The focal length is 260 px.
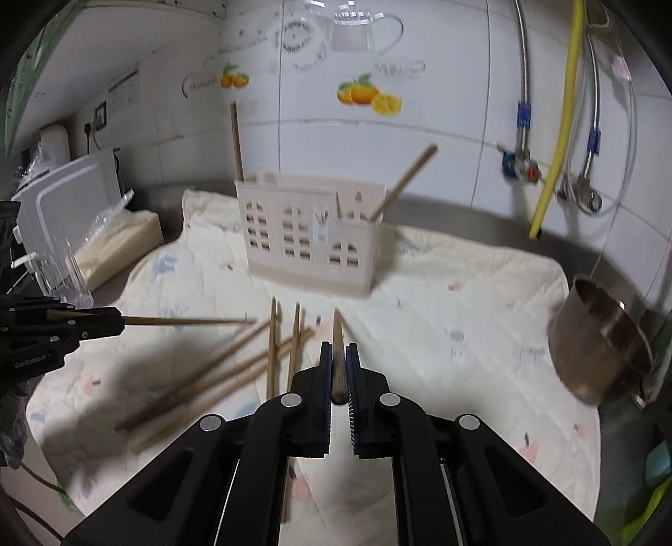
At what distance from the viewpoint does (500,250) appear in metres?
0.360

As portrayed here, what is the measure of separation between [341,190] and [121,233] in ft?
1.546

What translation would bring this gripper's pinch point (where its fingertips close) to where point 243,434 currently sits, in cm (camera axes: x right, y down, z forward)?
(-2.9, 0.8, -6.4)

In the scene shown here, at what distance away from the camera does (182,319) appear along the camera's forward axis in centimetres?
28.3

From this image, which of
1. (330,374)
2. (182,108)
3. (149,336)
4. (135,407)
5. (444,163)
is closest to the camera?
(330,374)

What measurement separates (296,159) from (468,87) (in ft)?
1.017

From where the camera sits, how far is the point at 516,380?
9.03 inches

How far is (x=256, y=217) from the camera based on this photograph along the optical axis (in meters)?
0.323

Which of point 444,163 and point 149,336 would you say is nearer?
point 149,336

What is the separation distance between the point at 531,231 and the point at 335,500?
0.450 metres

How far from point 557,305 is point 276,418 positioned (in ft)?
1.583

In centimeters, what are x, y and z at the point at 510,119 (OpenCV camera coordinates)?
(26.7, -25.3, 26.6)

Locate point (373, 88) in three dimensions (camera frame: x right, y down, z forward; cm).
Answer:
(5.7, -29.7, 30.4)

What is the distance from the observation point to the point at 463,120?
0.295m

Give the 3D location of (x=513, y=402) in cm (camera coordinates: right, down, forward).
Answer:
(19.0, 12.5, 20.7)

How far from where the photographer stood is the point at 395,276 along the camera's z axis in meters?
0.389

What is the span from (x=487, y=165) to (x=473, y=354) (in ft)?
0.934

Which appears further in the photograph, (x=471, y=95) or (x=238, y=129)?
(x=238, y=129)

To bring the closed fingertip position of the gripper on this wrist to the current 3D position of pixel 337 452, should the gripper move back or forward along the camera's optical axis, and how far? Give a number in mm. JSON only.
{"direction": "forward", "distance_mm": 51}

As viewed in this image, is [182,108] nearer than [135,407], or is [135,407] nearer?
[135,407]

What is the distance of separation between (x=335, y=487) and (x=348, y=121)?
0.453m

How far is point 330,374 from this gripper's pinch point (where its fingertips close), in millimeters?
35

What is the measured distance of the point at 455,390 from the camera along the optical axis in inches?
9.00

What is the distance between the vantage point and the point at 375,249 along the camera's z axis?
0.311 metres

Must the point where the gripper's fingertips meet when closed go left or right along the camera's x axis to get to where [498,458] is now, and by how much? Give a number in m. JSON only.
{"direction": "right", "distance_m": 0.042}

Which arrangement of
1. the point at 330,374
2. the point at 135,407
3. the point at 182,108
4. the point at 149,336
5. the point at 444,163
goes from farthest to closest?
the point at 182,108 → the point at 444,163 → the point at 149,336 → the point at 135,407 → the point at 330,374

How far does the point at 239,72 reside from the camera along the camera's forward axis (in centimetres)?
32.0
